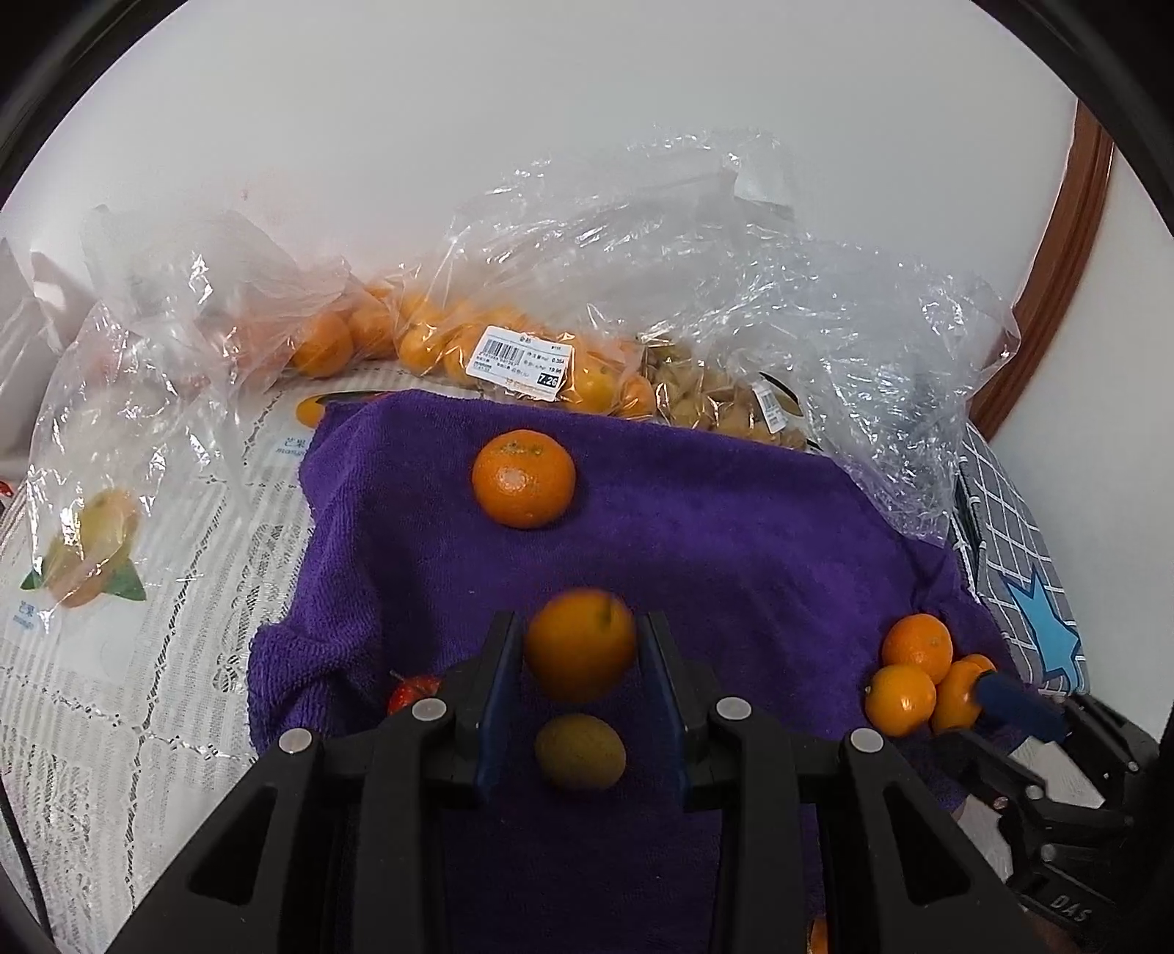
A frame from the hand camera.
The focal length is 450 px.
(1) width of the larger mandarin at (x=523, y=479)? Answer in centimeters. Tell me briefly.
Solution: About 4.2 cm.
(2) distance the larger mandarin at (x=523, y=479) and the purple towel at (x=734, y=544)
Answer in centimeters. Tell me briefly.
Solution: ~11.5 cm
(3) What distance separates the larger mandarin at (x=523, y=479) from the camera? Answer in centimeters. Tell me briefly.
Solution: 17.1 cm from the camera.
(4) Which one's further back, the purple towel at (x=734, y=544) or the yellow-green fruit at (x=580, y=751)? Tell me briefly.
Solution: The purple towel is more distant.
